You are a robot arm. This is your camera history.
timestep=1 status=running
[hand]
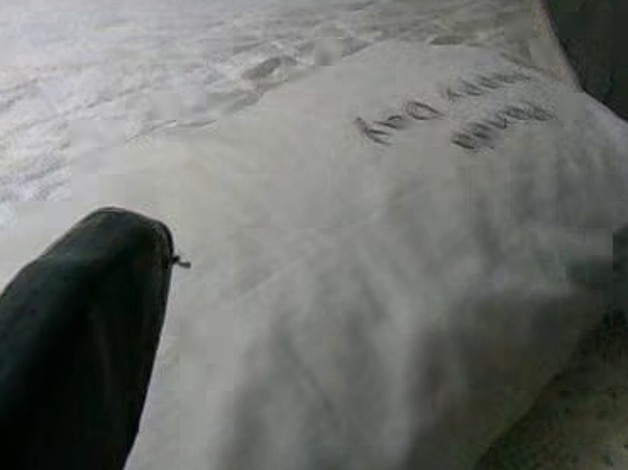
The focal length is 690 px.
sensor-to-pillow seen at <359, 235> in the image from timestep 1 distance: 365 millimetres
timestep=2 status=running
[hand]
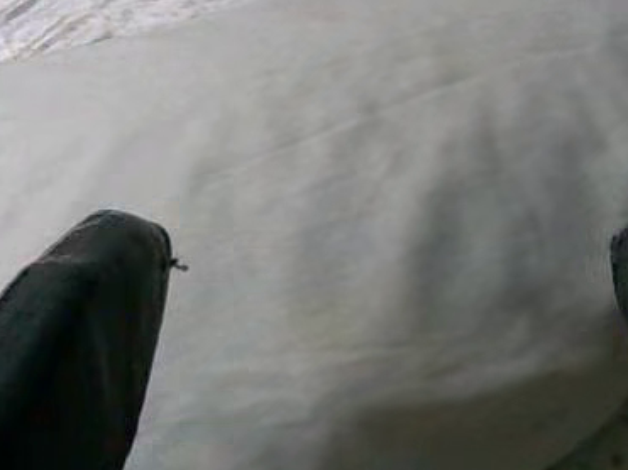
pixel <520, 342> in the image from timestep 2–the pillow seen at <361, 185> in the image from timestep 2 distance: 77 millimetres
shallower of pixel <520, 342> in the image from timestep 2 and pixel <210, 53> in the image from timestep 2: pixel <520, 342> in the image from timestep 2
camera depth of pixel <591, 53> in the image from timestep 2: 305 millimetres
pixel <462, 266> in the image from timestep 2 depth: 236 millimetres
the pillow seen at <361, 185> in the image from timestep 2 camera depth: 243 millimetres
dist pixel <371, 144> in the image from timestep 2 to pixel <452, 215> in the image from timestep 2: 40 millimetres
